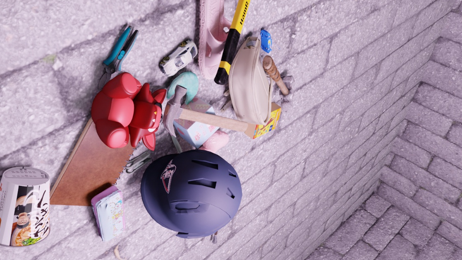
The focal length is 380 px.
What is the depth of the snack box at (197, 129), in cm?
102.5
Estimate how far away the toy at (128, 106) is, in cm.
83.9
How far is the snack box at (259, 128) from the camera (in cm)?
131.2
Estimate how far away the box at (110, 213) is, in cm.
99.1
